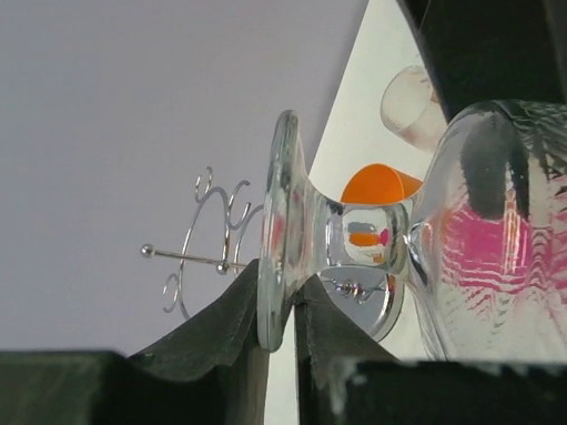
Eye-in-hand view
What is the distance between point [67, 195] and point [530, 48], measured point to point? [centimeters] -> Roughly 61.6cm.
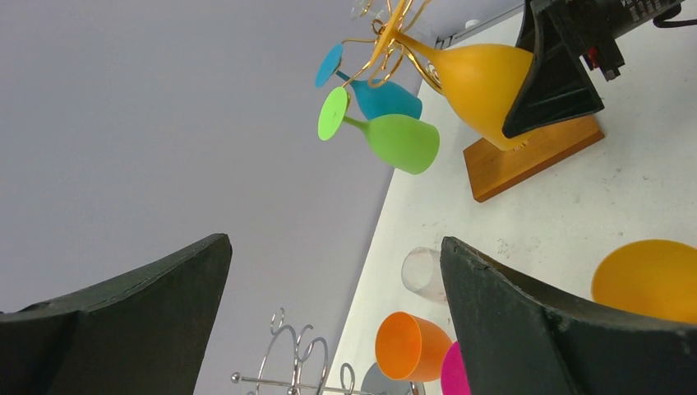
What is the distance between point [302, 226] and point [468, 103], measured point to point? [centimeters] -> Roughly 50.3cm.
